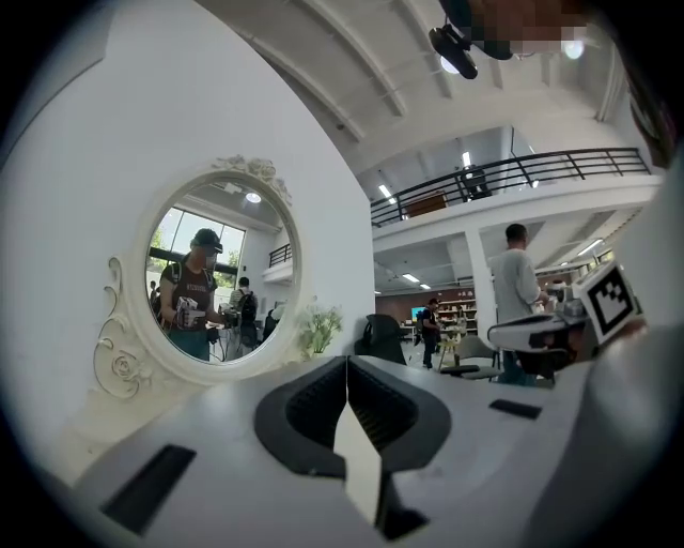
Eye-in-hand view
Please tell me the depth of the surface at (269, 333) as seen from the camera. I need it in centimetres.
I'd say 47.7cm.

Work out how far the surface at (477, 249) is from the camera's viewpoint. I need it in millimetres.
I'd say 2030mm.

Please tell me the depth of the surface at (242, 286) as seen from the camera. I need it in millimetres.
Approximately 444mm.

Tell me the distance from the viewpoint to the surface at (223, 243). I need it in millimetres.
409mm or so.

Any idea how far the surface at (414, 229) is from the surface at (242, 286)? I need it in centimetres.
Roughly 306.1cm in a straight line.

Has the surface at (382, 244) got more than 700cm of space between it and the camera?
Nope

